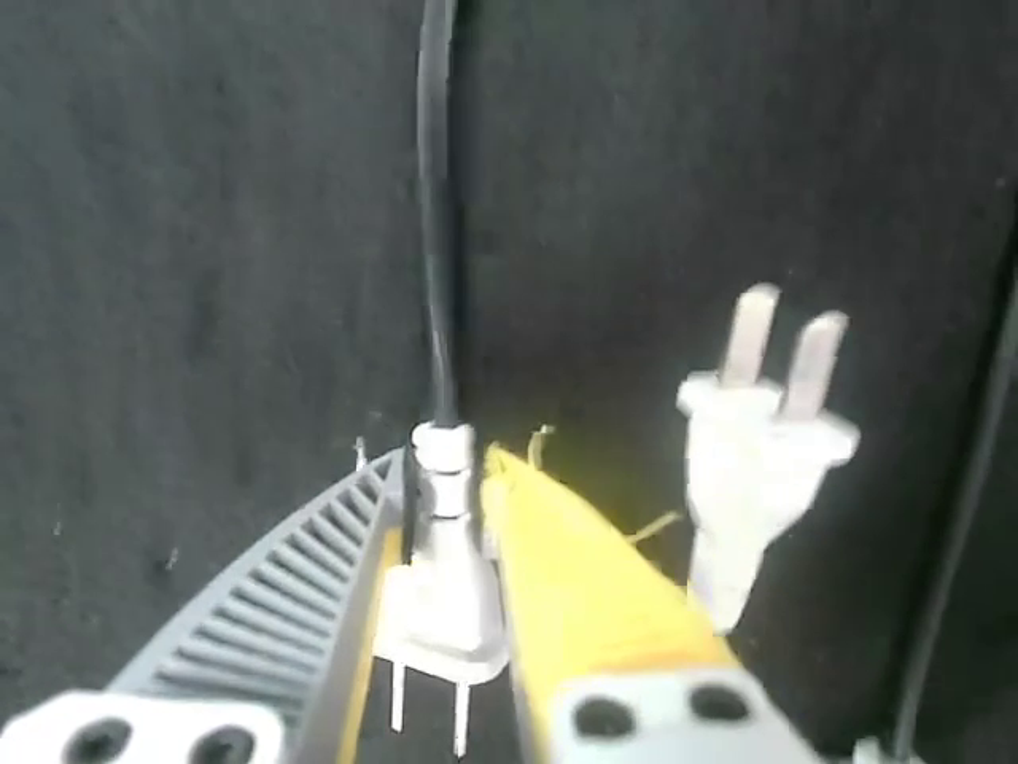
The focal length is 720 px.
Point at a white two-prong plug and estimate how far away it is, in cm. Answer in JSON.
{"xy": [765, 441], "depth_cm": 11.6}
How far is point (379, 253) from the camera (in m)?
0.120
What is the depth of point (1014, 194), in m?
0.107
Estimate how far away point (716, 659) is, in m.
0.085
